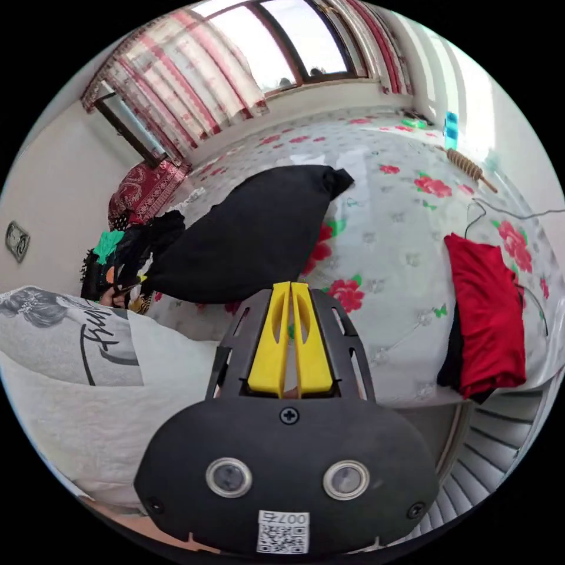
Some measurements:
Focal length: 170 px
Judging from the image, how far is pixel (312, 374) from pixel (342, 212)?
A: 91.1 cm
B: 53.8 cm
B: 53.8 cm
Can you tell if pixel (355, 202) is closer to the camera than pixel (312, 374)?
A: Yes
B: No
B: No
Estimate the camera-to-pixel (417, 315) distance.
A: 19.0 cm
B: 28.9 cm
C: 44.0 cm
B: 28.9 cm
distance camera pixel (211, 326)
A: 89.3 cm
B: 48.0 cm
B: 48.0 cm
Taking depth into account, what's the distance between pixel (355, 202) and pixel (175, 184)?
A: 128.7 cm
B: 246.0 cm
B: 246.0 cm
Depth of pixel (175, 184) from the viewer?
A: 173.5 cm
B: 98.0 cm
A: 173.5 cm
